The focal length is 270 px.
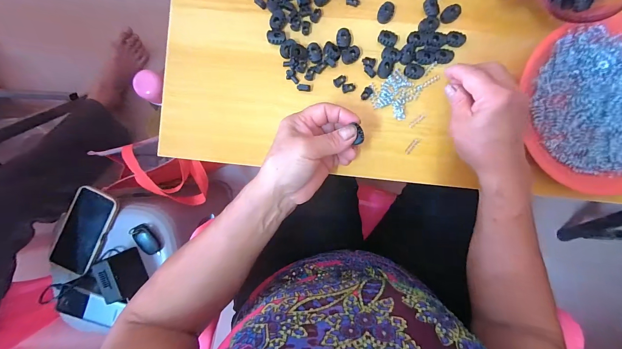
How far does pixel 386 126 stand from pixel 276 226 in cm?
17.6

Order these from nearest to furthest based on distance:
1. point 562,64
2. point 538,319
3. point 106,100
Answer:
point 538,319
point 562,64
point 106,100

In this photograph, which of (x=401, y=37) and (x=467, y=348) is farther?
(x=401, y=37)

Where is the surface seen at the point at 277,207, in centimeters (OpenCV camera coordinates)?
(-3.3, 3.3, 27.3)

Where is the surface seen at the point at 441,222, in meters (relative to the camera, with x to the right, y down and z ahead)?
(0.202, 0.075, 0.422)

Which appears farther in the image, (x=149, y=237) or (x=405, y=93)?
(x=149, y=237)

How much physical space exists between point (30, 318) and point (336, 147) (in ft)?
2.524

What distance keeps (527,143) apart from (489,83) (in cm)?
11.7

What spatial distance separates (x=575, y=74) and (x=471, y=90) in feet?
0.500

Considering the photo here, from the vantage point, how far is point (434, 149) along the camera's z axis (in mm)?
316

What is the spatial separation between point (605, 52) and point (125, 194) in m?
0.751

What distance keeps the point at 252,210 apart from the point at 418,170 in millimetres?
198

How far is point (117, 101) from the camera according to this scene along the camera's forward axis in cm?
76.2

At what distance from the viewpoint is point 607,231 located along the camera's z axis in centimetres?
71.7

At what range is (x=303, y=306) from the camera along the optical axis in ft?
0.755

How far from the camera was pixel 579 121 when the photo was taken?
1.033ft

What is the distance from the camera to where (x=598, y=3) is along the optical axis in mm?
274

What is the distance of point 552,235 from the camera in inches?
32.66

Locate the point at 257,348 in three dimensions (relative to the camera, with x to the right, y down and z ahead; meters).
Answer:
(-0.039, 0.127, 0.198)

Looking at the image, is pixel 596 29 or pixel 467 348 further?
pixel 596 29

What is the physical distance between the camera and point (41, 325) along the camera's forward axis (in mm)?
595

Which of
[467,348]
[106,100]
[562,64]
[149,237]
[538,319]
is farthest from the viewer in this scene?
[106,100]

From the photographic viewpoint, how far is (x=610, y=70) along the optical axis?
0.305 m
